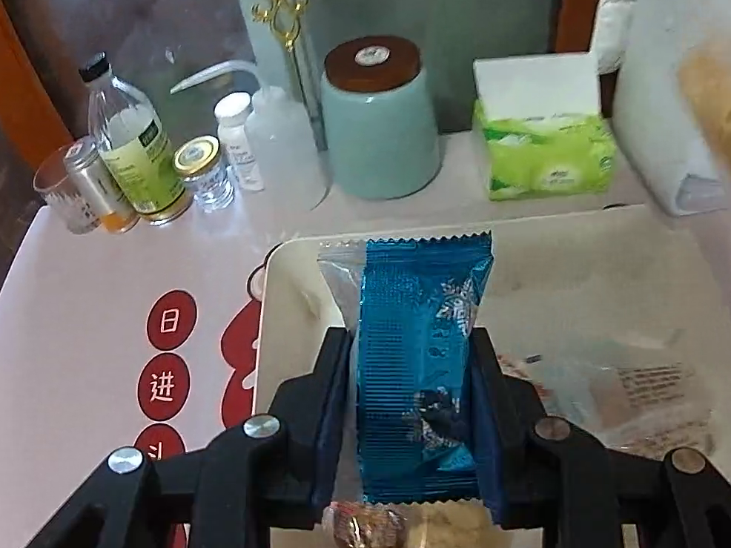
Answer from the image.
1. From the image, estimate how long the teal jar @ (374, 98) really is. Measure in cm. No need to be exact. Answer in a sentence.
Measured along its longest side, the teal jar @ (374, 98) is about 16 cm.
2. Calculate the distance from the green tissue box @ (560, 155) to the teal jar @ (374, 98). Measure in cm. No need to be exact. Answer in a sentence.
The segment joining the green tissue box @ (560, 155) and the teal jar @ (374, 98) has a length of 18 cm.
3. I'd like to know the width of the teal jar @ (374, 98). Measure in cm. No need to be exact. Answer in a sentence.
Measured across, the teal jar @ (374, 98) comes to 10 cm.
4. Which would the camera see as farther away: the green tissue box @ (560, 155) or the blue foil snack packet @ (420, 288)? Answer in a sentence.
Of the green tissue box @ (560, 155) and the blue foil snack packet @ (420, 288), the more distant from the viewpoint is the green tissue box.
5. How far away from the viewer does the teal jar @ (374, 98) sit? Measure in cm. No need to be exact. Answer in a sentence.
The teal jar @ (374, 98) is at a depth of 37 cm.
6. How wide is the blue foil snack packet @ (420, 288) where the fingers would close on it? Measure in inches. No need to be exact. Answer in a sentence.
The blue foil snack packet @ (420, 288) has a width of 1 in.
